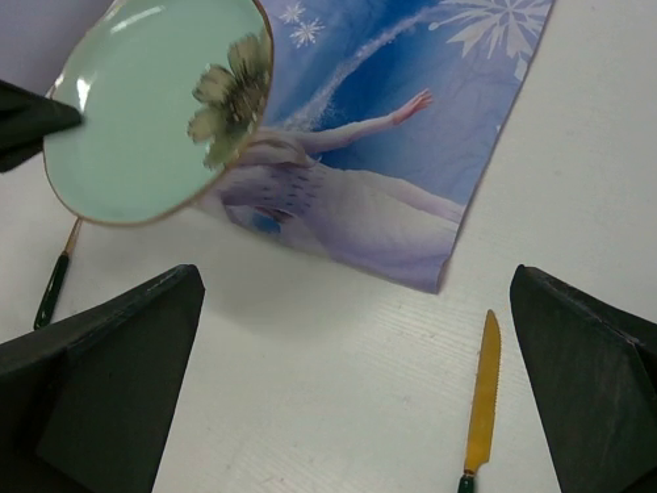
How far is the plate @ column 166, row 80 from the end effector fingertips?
29.6 centimeters, roughly.
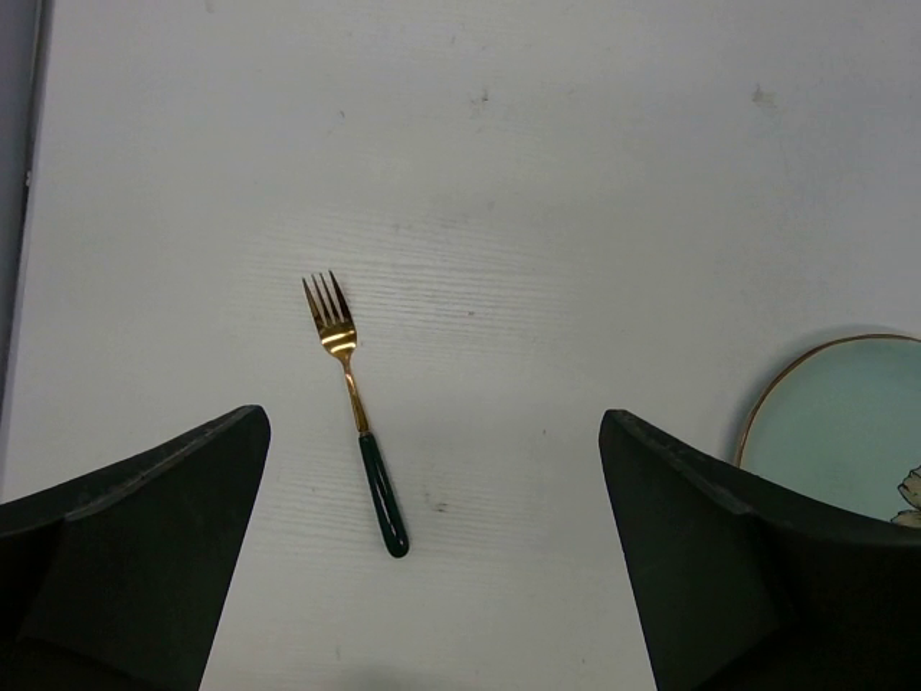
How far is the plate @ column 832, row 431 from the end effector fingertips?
35.7 centimeters, roughly.
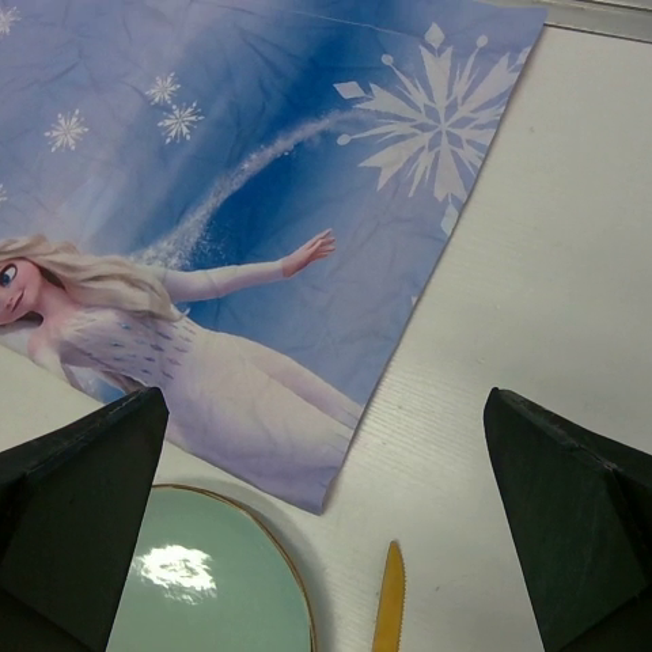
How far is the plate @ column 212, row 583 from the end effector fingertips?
25.6 centimeters, roughly.
